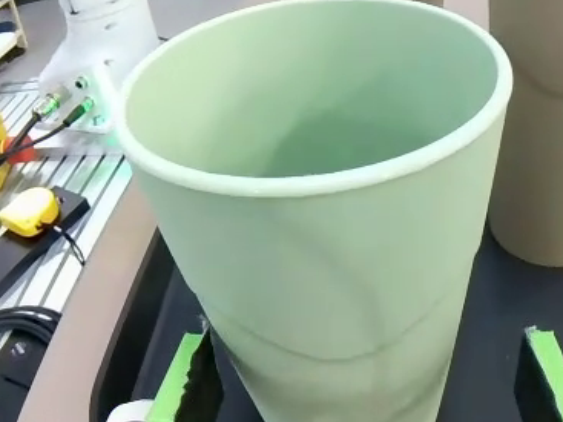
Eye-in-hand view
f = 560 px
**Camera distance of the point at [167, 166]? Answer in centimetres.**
9.6 cm

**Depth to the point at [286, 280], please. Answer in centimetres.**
10.1 cm

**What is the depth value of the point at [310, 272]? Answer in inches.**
3.9 in

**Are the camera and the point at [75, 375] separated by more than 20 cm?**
Yes

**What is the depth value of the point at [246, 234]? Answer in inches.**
3.7 in

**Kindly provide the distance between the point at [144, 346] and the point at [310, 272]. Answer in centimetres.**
18.8 cm

